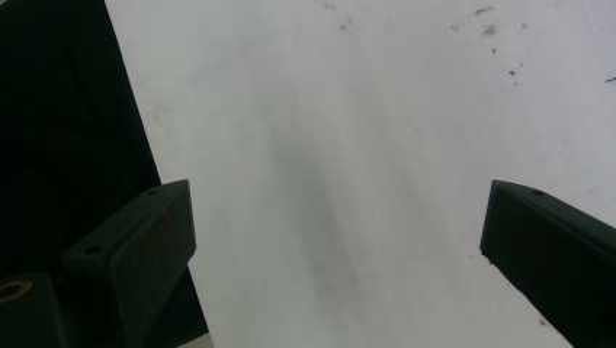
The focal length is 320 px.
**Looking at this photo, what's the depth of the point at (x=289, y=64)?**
16.4 cm

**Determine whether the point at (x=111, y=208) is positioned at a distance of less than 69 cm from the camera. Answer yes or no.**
Yes

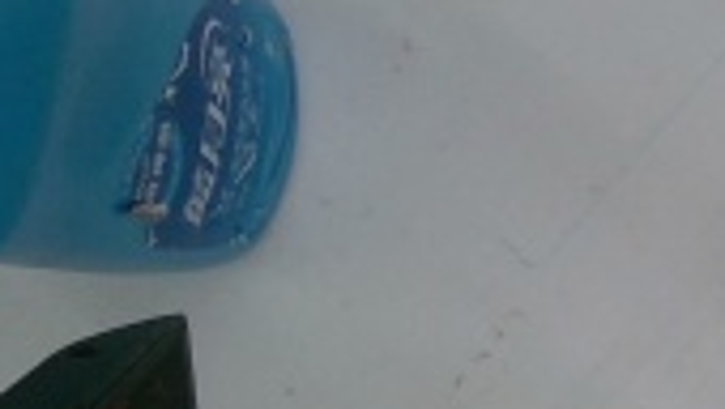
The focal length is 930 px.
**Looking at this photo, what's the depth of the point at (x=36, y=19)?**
17.1 cm

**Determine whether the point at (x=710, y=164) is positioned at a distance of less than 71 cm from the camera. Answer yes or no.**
Yes

